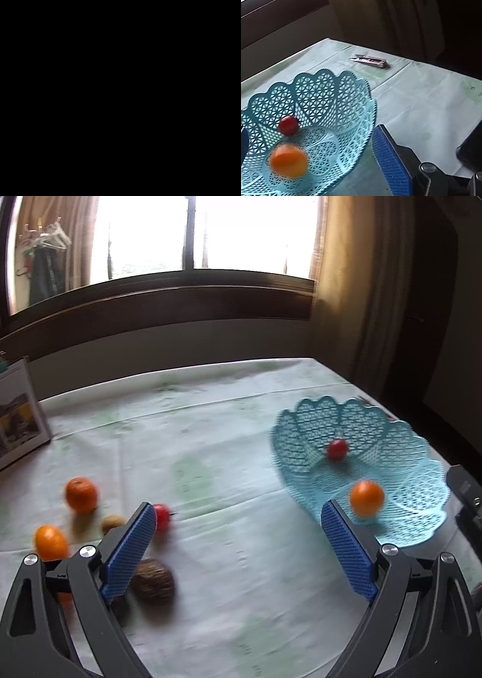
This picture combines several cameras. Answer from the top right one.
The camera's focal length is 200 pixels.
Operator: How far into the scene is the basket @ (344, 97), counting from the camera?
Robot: About 25.4 cm
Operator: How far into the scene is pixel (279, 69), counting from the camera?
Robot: About 48.0 cm
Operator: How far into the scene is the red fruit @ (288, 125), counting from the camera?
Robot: About 25.1 cm
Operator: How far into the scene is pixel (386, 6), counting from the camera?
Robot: About 76.8 cm
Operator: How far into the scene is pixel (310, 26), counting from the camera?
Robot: About 78.1 cm
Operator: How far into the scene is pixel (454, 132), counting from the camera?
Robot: About 19.7 cm
